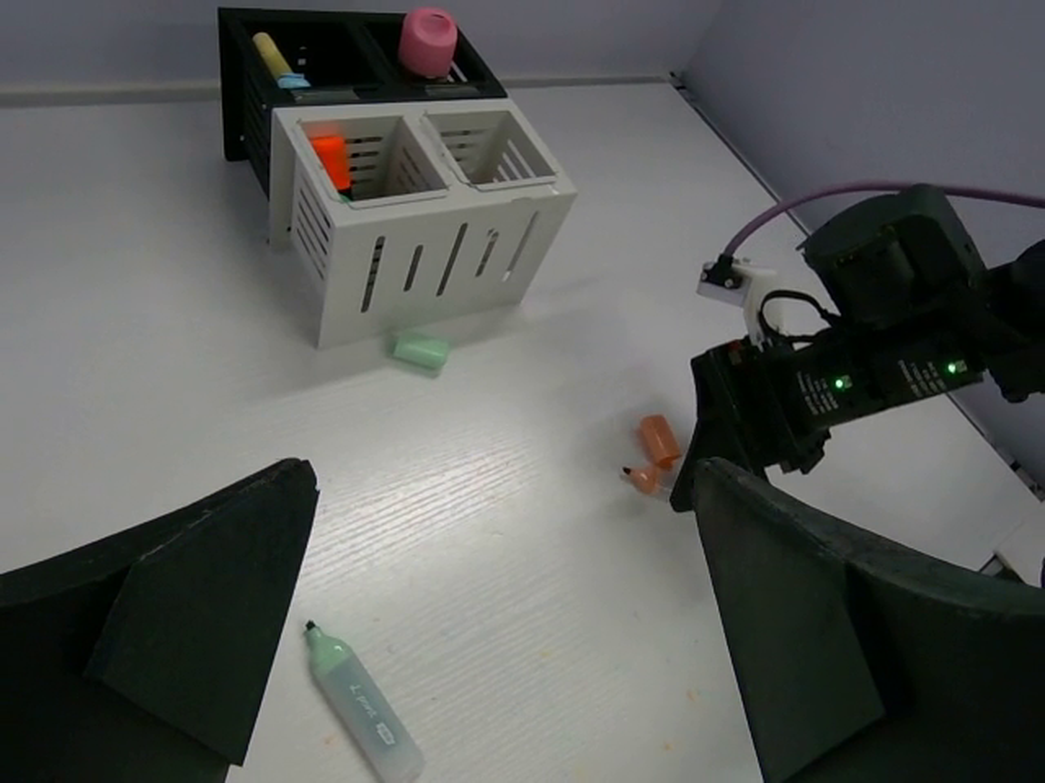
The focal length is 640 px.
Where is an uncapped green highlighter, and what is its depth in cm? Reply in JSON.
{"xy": [363, 702], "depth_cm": 35.2}
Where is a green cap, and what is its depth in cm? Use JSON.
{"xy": [422, 349], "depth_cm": 48.4}
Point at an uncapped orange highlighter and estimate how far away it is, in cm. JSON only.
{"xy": [642, 480], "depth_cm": 50.2}
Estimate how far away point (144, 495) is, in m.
0.380
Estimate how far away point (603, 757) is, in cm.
39.0
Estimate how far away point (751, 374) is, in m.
0.408
